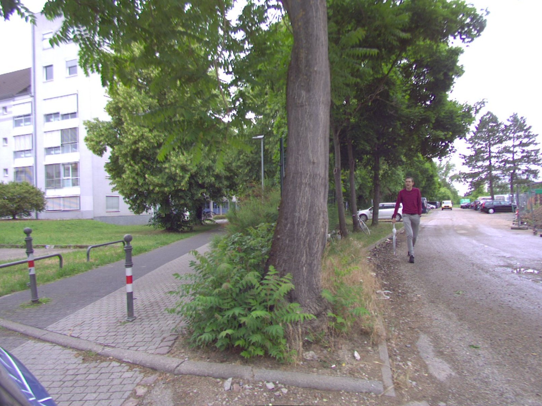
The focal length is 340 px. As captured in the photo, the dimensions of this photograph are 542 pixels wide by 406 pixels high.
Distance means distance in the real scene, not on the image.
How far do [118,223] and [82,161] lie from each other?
20.7 feet

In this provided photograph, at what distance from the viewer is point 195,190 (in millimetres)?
18443

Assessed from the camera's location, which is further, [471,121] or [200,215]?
[200,215]

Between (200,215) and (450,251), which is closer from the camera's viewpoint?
(450,251)

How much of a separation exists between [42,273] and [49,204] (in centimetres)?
3056

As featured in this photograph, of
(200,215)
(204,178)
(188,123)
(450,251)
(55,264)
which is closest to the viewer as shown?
(188,123)

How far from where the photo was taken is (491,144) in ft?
188

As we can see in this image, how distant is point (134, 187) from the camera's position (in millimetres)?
17350

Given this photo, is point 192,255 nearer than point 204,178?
Yes

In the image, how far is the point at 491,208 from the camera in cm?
3802

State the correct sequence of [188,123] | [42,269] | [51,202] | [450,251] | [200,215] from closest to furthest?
[188,123] < [42,269] < [450,251] < [200,215] < [51,202]

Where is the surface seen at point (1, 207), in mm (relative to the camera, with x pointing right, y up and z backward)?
(-21088, -384, -27423)

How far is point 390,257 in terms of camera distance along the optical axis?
27.2 feet

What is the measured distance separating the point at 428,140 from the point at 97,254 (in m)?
15.6

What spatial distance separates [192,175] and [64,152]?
20666 millimetres

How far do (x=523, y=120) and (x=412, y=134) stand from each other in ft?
180

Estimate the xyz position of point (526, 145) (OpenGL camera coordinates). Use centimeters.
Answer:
(4202, 915, -5366)

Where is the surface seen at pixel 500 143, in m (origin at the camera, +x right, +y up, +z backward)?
(43.81, 10.93, -62.60)

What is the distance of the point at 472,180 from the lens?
65.5m

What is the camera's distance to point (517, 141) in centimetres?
5537

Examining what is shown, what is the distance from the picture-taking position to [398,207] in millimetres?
8330

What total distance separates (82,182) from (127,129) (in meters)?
17.3

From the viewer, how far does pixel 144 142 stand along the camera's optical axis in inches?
674
